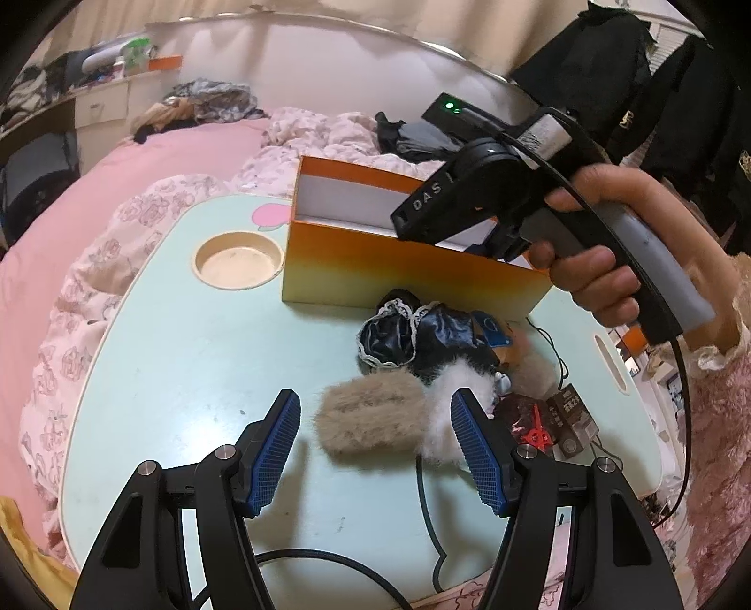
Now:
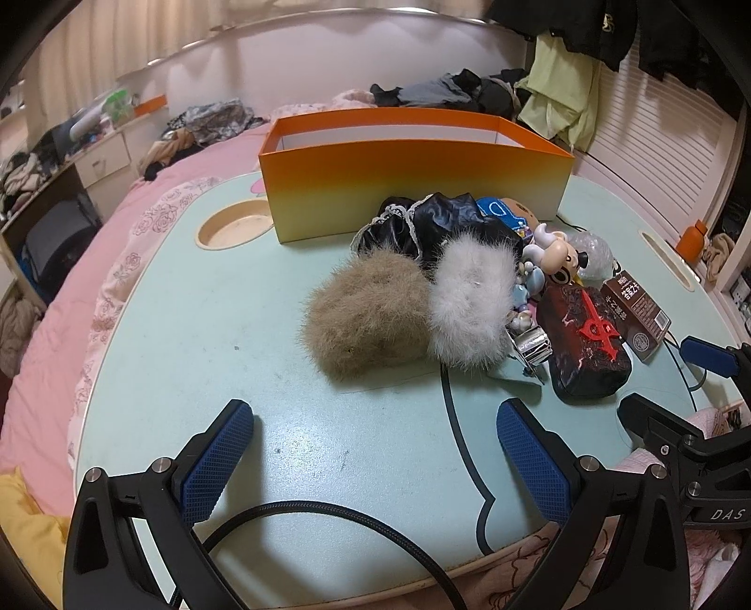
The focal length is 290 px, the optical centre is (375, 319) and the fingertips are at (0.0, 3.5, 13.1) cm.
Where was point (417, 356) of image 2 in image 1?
[404, 449]
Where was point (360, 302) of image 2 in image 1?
[378, 416]
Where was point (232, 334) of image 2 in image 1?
[234, 397]
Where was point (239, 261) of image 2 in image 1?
[238, 309]
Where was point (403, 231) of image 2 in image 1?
[407, 334]
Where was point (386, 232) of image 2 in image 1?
[391, 329]
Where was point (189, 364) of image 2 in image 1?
[190, 419]
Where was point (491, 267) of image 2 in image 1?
[476, 394]
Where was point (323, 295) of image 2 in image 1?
[339, 394]
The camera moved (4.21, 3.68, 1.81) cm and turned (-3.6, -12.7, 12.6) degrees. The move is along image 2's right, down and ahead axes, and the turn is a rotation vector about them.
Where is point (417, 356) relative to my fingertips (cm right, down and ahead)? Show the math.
Same point in image 1: (404, 449)
Lens distortion: small
Without the rotation = (404, 449) rotated by (3.6, 12.7, -12.6) degrees = (497, 418)
Disparity in x = 497 - 417 = 80 px
Pixels from centre = 497 - 375 = 122 px
Depth = (focal length * move right - pixels from centre * move ahead) / disparity = (290 * 4.21 - 122 * 1.81) / 80 = (1220.9 - 220.82) / 80 = 1000.08 / 80 = 12.5 cm
Right of the camera = (x - centre x) * depth / focal length = (417 - 375) * 12.5 / 290 = 1.8 cm
Down from the camera = (y - centre y) * depth / focal length = (356 - 319) * 12.5 / 290 = 1.6 cm
Offset = (right, down, depth) - fingertips = (1.8, 1.6, 12.5) - (0.0, 3.5, 13.1) = (1.8, -1.9, -0.6) cm
Is that point where the fingertips would close? no
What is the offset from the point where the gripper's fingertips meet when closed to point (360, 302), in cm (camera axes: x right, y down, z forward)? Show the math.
Same point in image 1: (378, 416)
Lens distortion: small
Without the rotation = (378, 416) rotated by (3.6, 12.7, -12.6) degrees = (462, 389)
Disparity in x = 462 - 360 = 102 px
Pixels from centre = 462 - 375 = 87 px
Depth = (focal length * move right - pixels from centre * move ahead) / disparity = (290 * 4.21 - 87 * 1.81) / 102 = (1220.9 - 157.47) / 102 = 1063.43 / 102 = 10.4 cm
Right of the camera = (x - centre x) * depth / focal length = (360 - 375) * 10.4 / 290 = -0.5 cm
Down from the camera = (y - centre y) * depth / focal length = (302 - 319) * 10.4 / 290 = -0.6 cm
Offset = (right, down, depth) - fingertips = (-0.5, -0.6, 10.4) - (0.0, 3.5, 13.1) = (-0.5, -4.1, -2.7) cm
Is that point where the fingertips would close? no
